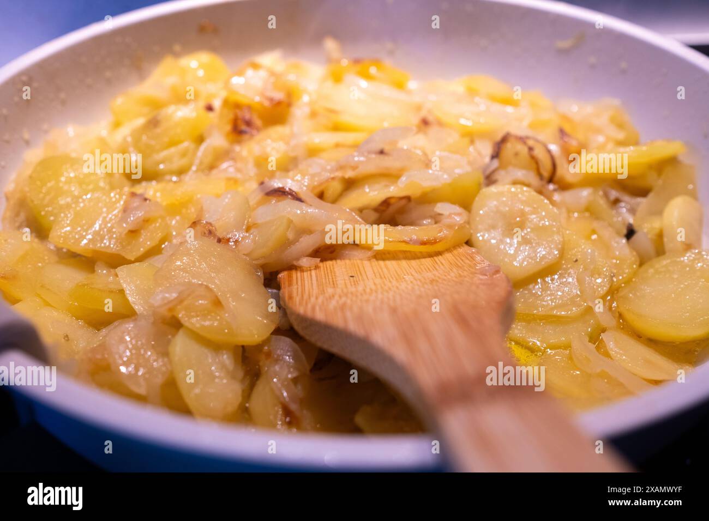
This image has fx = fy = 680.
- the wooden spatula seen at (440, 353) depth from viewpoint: 193 millimetres
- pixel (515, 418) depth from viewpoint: 167 millimetres
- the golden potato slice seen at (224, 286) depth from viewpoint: 238 millimetres
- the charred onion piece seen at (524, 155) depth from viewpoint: 323 millimetres
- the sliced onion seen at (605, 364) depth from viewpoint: 244 millimetres
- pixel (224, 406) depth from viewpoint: 216 millimetres
